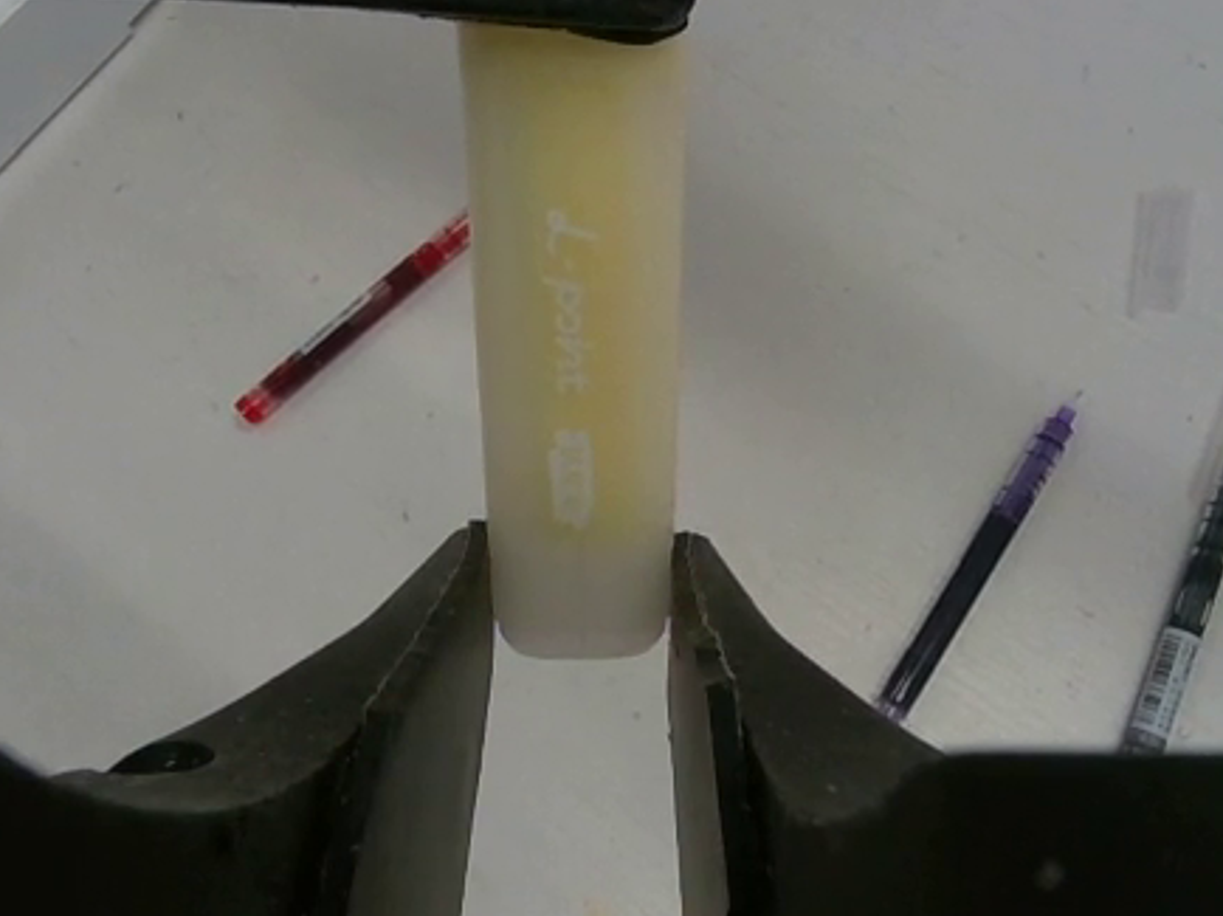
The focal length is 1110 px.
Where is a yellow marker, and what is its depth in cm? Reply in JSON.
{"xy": [576, 119], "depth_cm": 11.3}
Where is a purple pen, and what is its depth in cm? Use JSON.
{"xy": [1044, 449], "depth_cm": 32.5}
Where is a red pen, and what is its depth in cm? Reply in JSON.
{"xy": [387, 294], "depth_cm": 37.2}
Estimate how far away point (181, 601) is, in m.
0.353
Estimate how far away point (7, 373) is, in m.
0.390
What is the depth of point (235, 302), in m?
0.386
